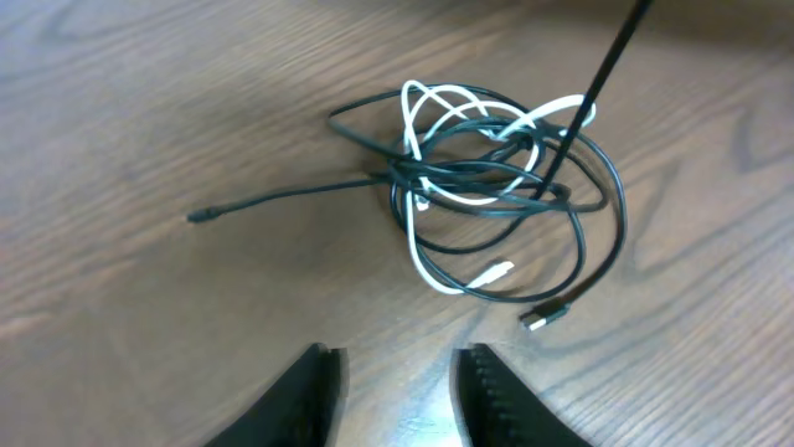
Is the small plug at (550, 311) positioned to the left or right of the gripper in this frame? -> Right
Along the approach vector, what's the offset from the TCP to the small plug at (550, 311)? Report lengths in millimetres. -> 167 millimetres
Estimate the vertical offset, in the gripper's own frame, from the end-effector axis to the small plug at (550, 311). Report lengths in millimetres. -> Down 115 millimetres
